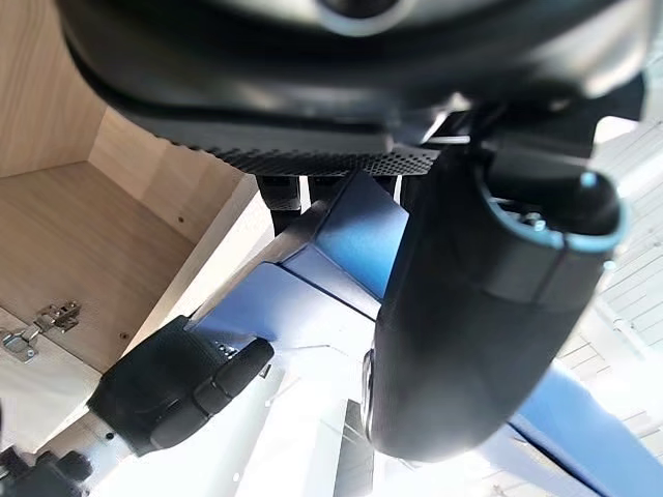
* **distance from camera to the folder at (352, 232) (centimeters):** 9.3
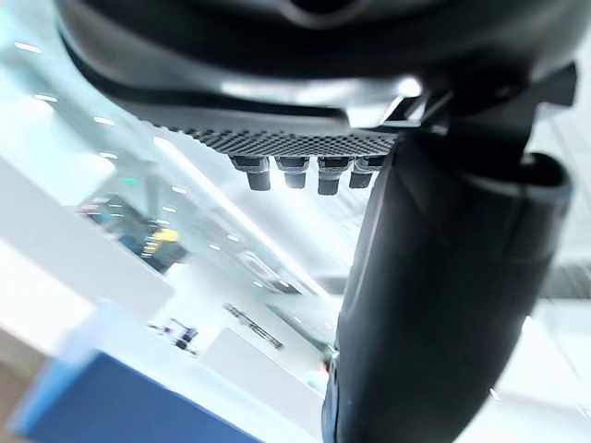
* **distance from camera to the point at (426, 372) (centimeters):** 5.3
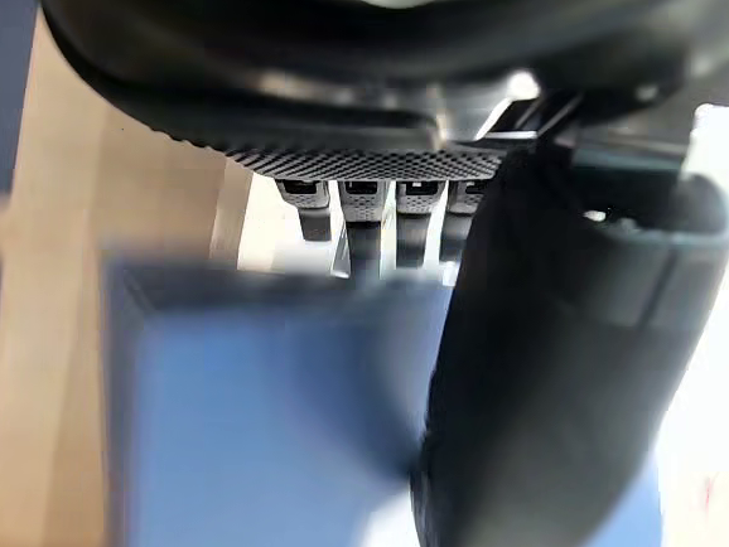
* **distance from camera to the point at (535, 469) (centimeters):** 5.0
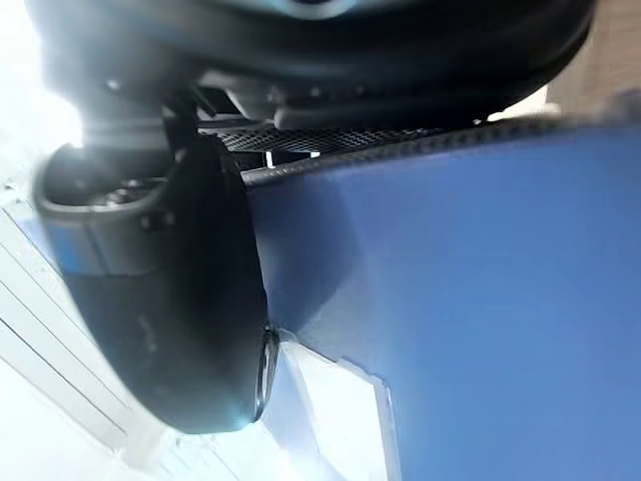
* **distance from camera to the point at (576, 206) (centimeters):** 4.0
